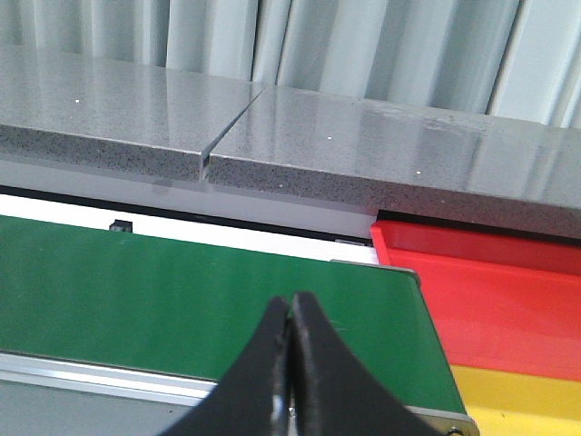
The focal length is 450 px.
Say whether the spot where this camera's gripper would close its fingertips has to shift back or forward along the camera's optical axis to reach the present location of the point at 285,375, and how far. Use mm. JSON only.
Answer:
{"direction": "back", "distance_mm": 38}

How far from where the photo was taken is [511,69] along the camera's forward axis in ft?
3.462

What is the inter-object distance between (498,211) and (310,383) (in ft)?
1.694

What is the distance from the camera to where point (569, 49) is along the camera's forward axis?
3.357 ft

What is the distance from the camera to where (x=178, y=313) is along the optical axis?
0.301m

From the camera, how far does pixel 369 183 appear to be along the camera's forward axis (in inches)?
20.76

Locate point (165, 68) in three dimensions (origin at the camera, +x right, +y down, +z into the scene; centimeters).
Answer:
(-30.1, -34.1, 110.6)

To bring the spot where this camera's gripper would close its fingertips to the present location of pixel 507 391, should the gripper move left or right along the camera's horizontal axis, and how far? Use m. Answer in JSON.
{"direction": "right", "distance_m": 0.164}

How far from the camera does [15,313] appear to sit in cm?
28.1

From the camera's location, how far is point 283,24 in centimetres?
107.4

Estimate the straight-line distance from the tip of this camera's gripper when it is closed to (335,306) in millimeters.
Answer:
221

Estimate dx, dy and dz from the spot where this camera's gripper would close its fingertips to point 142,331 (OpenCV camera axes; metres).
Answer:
(-0.094, 0.046, 0.165)

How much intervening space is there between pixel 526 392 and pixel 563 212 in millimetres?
263

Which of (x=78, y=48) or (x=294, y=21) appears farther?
(x=78, y=48)

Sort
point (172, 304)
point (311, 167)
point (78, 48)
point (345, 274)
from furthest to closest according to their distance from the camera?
1. point (78, 48)
2. point (311, 167)
3. point (345, 274)
4. point (172, 304)

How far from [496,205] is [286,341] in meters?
0.501

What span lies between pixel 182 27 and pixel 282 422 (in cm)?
116.8

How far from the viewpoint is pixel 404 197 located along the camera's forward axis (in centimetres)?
53.1

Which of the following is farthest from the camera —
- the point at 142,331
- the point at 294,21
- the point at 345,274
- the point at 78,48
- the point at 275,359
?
the point at 78,48

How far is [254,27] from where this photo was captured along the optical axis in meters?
1.091

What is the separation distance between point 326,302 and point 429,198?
0.830 feet

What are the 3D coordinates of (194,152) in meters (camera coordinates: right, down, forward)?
(-0.111, -0.065, 0.532)

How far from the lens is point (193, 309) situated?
30.7 centimetres

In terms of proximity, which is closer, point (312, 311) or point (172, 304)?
point (312, 311)

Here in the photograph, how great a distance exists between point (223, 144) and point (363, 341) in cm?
34.9

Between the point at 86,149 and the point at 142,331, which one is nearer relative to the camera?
the point at 142,331

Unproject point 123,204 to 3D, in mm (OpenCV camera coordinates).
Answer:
(-212, -3, 581)
